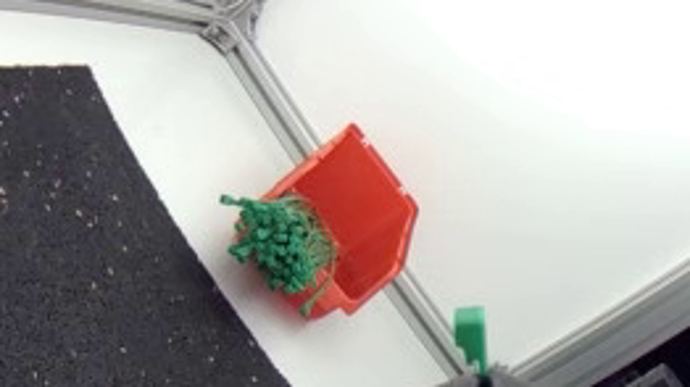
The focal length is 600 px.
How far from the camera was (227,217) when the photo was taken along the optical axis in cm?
63.3

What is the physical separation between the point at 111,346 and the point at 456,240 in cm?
57.4

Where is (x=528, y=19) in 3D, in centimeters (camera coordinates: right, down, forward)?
(24.4, -24.5, 77.6)

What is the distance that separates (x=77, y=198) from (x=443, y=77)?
545mm

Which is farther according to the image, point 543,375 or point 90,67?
point 543,375

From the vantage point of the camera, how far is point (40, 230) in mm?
389

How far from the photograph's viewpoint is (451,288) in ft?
2.842

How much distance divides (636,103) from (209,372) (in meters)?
0.644

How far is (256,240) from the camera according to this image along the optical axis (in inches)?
19.62

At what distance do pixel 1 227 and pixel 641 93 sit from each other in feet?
2.496

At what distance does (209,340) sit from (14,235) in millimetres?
182

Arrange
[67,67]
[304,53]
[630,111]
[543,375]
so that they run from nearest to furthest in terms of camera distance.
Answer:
[67,67] → [630,111] → [543,375] → [304,53]

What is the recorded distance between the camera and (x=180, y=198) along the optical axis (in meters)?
0.580

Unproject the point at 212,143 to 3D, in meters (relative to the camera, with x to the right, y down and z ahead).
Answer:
(-0.160, -0.060, 0.702)

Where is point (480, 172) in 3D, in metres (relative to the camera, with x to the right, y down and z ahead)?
(0.191, -0.031, 0.830)

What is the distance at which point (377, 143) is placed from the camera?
0.869m

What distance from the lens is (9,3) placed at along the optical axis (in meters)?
0.491

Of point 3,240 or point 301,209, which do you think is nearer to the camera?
point 3,240

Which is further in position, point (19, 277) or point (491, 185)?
point (491, 185)

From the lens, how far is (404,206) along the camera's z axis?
29.76 inches

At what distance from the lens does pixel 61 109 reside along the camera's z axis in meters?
0.478

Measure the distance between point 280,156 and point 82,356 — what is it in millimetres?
517

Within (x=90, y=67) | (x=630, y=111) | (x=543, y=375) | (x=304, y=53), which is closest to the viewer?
(x=90, y=67)
